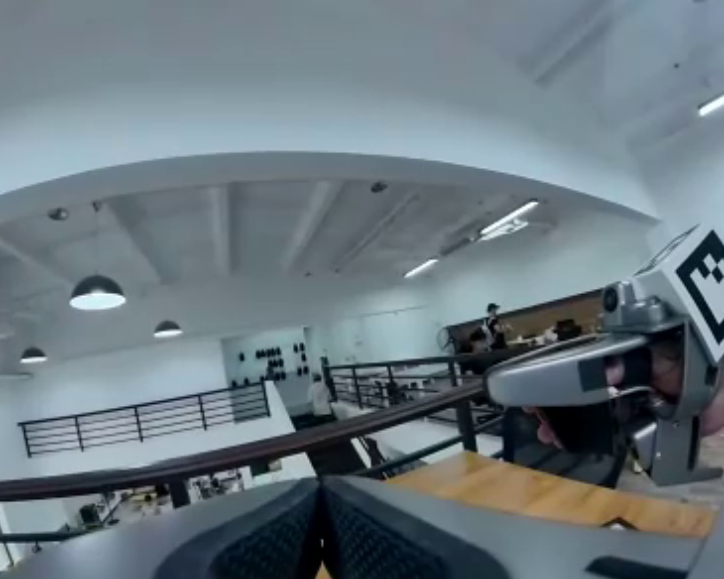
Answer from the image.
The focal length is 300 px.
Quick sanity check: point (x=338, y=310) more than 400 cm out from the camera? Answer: yes
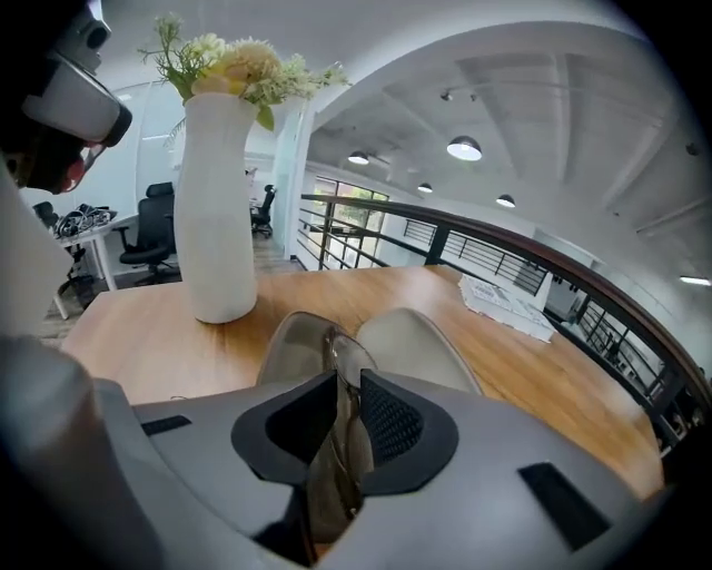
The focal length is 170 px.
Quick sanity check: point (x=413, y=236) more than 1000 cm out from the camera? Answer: no
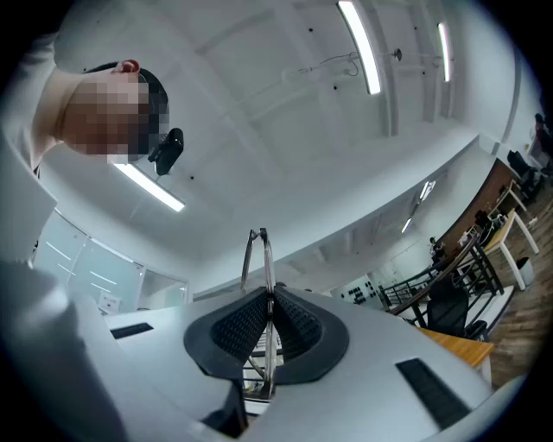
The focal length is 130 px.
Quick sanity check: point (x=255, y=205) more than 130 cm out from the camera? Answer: yes
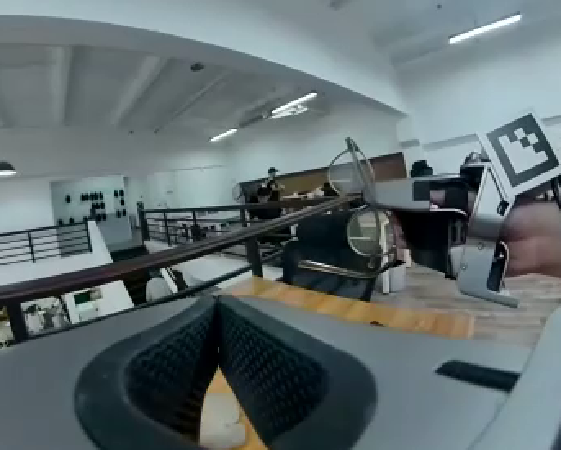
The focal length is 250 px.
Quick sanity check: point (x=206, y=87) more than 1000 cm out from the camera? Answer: no
